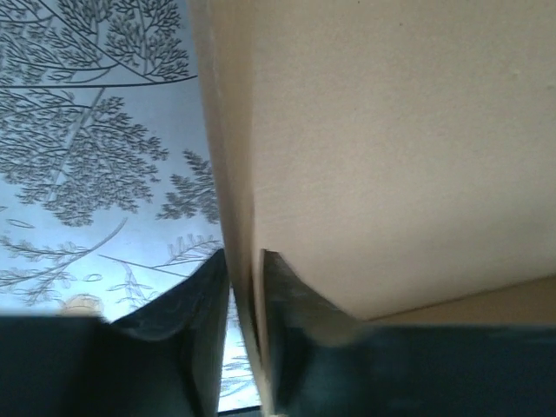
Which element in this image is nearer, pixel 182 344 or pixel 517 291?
pixel 182 344

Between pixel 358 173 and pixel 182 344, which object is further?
pixel 358 173

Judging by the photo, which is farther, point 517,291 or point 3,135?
point 517,291

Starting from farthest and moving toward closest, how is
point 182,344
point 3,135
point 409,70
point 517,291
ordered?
1. point 517,291
2. point 409,70
3. point 3,135
4. point 182,344

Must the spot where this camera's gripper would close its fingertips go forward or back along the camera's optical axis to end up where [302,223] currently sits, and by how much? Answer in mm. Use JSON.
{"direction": "forward", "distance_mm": 31}

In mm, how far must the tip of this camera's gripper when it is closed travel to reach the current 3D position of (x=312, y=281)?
63

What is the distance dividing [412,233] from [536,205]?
0.074m

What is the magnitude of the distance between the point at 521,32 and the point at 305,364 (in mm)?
175

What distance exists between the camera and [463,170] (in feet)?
0.622

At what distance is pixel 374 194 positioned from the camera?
0.598 ft

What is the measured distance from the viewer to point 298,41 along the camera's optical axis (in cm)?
13.9

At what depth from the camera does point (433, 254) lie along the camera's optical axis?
21.4cm

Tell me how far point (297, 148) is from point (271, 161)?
0.012 meters

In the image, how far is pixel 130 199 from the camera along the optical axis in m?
0.151

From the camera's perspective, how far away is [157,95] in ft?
0.443

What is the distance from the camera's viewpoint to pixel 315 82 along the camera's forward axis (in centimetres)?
14.8

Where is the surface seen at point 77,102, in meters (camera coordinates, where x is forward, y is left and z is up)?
(0.128, 0.072, 0.038)

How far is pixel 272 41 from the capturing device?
0.136 m

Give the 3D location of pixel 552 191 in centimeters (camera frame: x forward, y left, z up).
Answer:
(21.3, -14.8, 0.9)

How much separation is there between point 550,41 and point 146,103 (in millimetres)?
170

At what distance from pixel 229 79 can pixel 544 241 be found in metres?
0.210

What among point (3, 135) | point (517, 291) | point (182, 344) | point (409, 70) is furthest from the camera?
point (517, 291)

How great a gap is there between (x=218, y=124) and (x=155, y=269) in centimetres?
7.5

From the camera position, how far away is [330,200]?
6.97 inches

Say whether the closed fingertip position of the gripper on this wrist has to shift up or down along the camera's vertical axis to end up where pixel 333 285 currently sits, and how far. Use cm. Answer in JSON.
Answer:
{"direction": "down", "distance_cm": 2.1}

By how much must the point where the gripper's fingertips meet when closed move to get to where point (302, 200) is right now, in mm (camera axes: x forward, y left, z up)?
(24, -25, 24)

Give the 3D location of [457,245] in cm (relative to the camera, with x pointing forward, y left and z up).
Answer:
(21.5, -9.9, -2.1)
